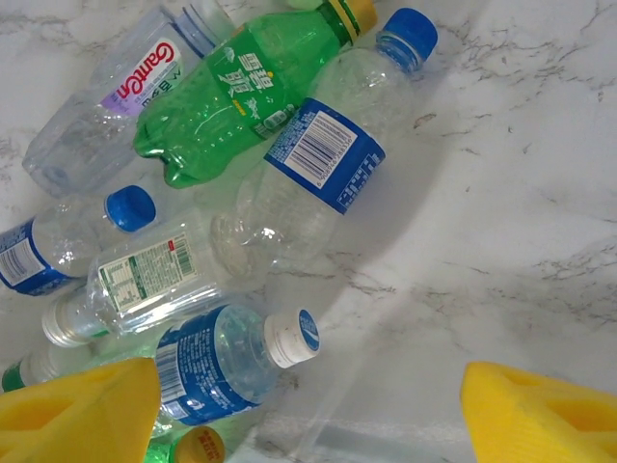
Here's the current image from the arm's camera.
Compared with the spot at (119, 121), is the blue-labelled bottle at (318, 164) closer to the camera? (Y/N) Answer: Y
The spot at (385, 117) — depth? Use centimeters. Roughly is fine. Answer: 21 centimeters
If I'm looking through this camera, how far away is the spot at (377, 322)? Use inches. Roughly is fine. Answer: 9 inches
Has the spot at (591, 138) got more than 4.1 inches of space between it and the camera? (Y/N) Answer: Y
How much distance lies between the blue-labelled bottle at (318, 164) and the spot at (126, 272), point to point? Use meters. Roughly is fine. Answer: 0.13 meters
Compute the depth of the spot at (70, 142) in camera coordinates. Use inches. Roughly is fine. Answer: 10 inches
